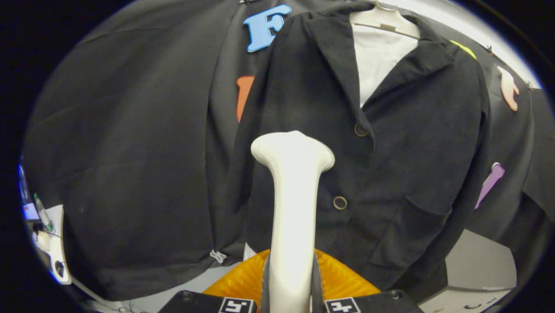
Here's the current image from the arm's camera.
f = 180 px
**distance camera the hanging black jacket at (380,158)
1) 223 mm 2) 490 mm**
1)

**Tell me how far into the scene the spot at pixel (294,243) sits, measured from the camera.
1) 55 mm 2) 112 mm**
2)

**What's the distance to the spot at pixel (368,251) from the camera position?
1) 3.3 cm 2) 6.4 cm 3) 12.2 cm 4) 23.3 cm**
4)

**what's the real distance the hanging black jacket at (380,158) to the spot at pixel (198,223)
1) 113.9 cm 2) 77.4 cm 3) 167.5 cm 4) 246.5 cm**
1)

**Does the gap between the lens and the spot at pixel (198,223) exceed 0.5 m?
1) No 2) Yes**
2)

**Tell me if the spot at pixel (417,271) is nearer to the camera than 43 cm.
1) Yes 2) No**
1)

